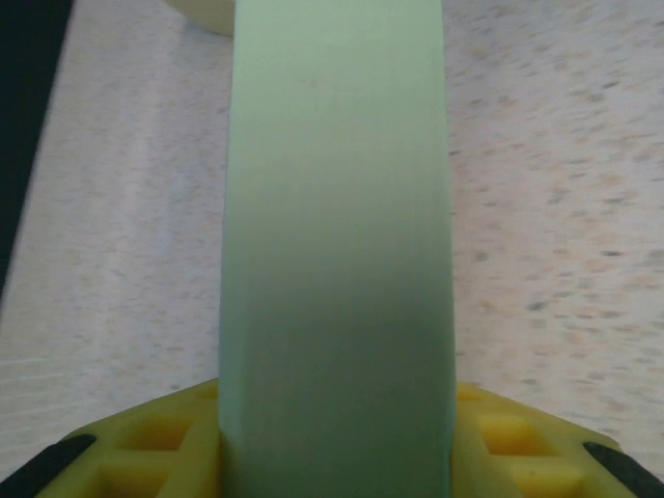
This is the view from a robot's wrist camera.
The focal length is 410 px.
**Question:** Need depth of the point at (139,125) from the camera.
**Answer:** about 29.9 centimetres

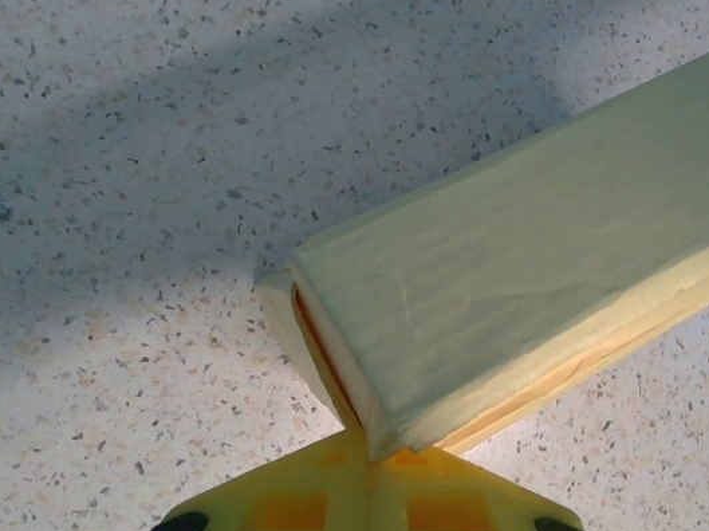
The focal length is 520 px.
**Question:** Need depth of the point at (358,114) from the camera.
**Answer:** about 19.8 centimetres

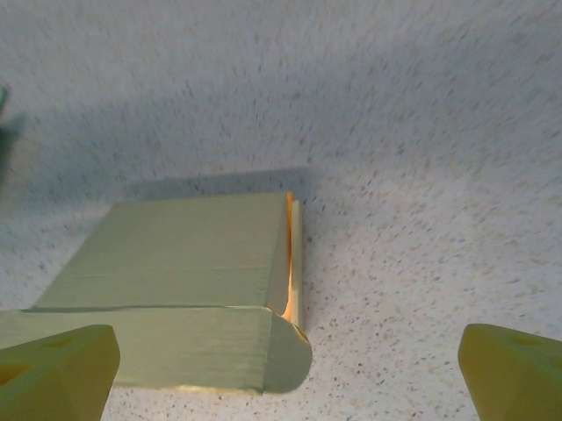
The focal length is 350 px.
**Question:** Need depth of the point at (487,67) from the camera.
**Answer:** about 27.7 centimetres

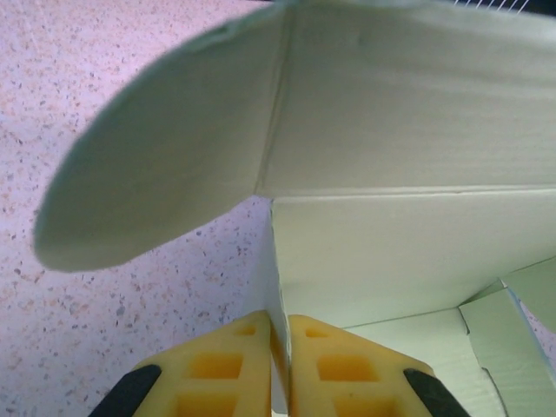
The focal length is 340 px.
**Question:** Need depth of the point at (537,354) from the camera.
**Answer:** about 16.7 centimetres

